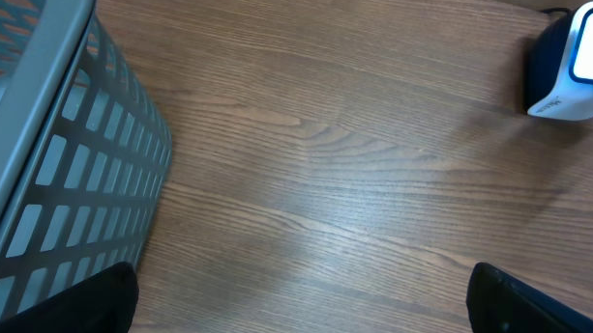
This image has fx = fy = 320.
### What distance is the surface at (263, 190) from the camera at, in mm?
Looks like 395 mm.

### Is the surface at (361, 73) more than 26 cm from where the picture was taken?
Yes.

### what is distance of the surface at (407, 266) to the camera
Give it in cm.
I'd say 38.7 cm.

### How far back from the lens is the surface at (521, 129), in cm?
It's roughly 42.4 cm from the lens.

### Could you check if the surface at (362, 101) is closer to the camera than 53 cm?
Yes.

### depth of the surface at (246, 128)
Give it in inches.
16.0 in.

